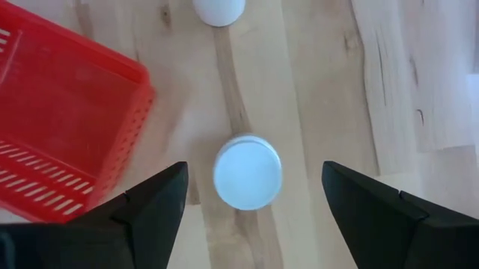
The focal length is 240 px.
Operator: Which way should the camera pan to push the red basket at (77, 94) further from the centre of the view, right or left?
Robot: right
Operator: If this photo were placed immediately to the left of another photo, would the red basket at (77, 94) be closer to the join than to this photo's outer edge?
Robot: no
